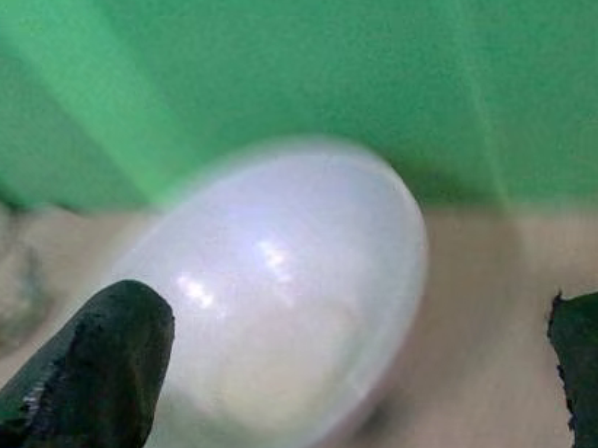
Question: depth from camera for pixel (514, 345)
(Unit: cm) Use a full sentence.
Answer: As far as I can tell, pixel (514, 345) is 21.1 cm from the camera.

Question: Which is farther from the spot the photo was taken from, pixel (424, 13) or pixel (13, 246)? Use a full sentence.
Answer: As for pixel (424, 13) and pixel (13, 246), the farther away is pixel (13, 246).

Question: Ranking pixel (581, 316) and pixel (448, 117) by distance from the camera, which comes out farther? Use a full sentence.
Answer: Of pixel (581, 316) and pixel (448, 117), the more distant from the viewpoint is pixel (448, 117).

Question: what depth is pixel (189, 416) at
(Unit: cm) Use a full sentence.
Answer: The depth of pixel (189, 416) is 25.2 cm.

